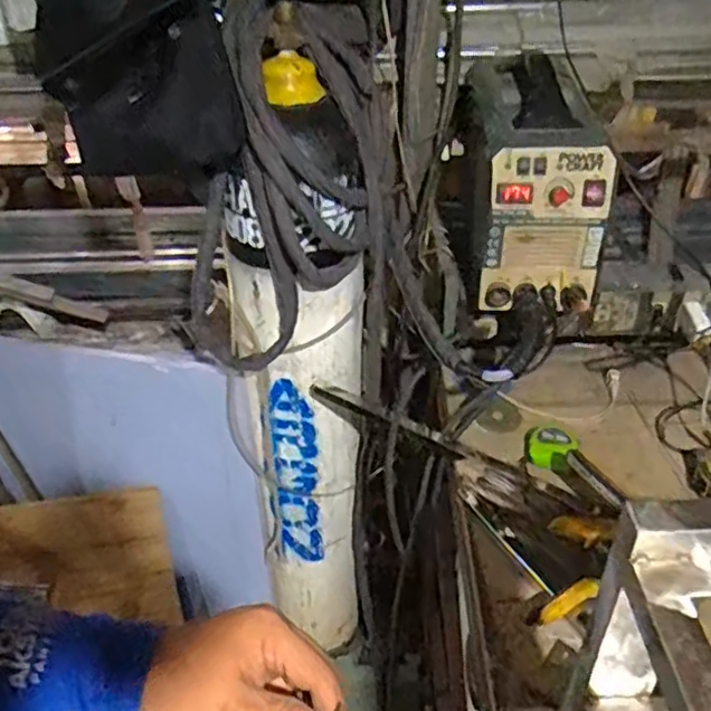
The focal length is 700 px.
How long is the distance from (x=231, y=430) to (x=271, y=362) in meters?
0.22

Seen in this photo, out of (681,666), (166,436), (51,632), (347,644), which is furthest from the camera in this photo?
(347,644)

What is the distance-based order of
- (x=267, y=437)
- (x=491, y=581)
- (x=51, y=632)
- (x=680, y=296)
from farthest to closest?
1. (x=267, y=437)
2. (x=680, y=296)
3. (x=491, y=581)
4. (x=51, y=632)

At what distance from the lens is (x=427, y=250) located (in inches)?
45.32

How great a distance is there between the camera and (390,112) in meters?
1.19

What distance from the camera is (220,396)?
48.88 inches

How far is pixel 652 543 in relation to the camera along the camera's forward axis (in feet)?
1.33

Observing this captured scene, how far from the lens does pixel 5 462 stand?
4.992 feet

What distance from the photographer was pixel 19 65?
1075mm

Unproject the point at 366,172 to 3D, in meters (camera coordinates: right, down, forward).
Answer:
(0.015, -0.259, 0.994)

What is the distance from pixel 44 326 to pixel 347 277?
785mm

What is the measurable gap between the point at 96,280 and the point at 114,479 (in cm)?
44.5

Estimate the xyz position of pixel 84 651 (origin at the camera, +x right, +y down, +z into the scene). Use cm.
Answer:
(-15.7, 17.1, 40.7)

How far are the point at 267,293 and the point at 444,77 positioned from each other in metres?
0.45

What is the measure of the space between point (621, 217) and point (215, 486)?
1.23 metres

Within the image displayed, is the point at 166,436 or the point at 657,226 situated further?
the point at 657,226

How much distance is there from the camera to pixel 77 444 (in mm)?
1428

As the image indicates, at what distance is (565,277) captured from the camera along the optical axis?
3.032 ft

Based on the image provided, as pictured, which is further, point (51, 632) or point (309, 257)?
point (309, 257)

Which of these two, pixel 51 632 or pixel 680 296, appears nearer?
pixel 51 632

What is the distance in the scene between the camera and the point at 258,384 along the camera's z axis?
1.17m

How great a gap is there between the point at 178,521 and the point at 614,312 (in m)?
0.93

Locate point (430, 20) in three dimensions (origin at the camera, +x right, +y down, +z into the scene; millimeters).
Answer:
(117, -518, 1086)
